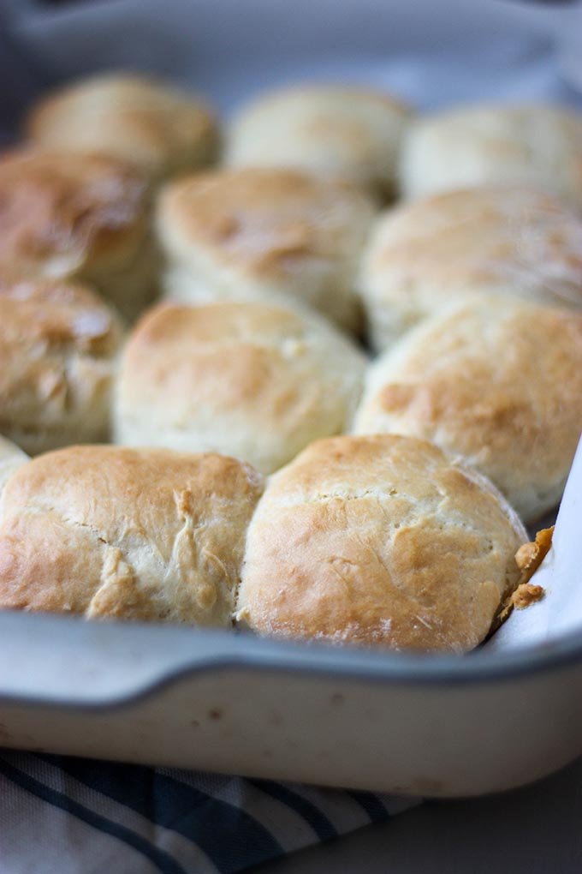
Q1. For a two-finger grasp, how wide is the golden brown scone @ column 377, row 547? No need to be exact.
A1. about 7 cm

